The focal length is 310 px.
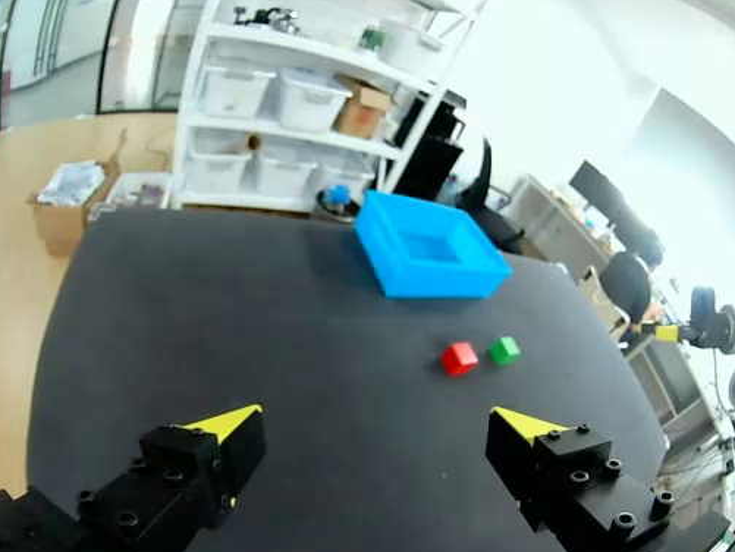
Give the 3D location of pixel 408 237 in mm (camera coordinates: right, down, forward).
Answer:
(75, -71, 560)

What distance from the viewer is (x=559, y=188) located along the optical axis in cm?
279.9

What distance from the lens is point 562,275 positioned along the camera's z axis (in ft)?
2.737

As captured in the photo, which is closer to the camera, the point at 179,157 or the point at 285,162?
the point at 179,157

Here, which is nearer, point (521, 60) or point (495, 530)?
point (495, 530)

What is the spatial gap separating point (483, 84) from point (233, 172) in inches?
72.97

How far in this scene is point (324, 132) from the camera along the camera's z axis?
1303mm

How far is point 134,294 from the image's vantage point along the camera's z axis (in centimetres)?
25.6

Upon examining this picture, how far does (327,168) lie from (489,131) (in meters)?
1.504

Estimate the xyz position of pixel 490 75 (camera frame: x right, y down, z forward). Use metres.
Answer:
(0.906, -1.531, 1.845)

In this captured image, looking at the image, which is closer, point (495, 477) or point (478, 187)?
point (495, 477)

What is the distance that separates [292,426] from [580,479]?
0.242 metres

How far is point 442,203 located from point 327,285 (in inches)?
74.06

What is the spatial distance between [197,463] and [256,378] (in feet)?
0.713

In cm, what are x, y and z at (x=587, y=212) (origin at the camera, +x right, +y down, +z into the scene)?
(231.0, -72.2, 262.7)

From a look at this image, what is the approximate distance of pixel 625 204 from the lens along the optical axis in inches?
86.19

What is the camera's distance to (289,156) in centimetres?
147.7

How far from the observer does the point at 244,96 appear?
1062 mm

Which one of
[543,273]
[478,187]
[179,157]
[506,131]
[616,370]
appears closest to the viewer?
[616,370]

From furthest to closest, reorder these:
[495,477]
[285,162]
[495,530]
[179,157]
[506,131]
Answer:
[506,131] > [285,162] > [179,157] > [495,477] > [495,530]

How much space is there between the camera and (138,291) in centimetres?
26.1

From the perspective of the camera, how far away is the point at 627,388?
54.1 centimetres

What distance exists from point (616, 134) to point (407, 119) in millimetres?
2692
